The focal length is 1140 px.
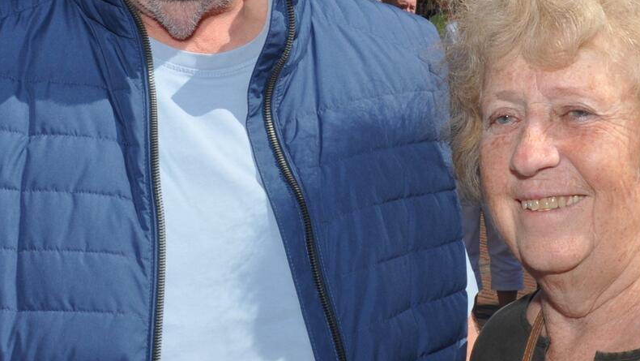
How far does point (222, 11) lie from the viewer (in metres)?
1.87

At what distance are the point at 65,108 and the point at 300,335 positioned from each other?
481 millimetres

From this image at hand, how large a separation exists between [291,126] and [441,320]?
40 centimetres

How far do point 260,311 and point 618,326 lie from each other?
0.52 meters

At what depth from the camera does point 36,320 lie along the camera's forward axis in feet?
5.08

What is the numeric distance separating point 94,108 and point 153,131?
0.30 ft

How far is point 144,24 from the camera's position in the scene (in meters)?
1.76

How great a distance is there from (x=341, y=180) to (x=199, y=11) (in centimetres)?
35

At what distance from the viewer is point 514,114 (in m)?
1.66

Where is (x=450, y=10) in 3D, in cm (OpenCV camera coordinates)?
(21, -27, 183)

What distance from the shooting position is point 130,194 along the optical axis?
162 centimetres

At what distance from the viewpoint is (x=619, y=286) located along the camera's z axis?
162 cm

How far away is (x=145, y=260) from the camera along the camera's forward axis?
5.25 feet

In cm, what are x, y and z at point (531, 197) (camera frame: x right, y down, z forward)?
(30, 2, 163)

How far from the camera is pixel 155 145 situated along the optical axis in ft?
5.40

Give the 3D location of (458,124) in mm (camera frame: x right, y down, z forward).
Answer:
(222, -90, 1826)

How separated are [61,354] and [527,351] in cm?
68

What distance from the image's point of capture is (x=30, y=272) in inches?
61.4
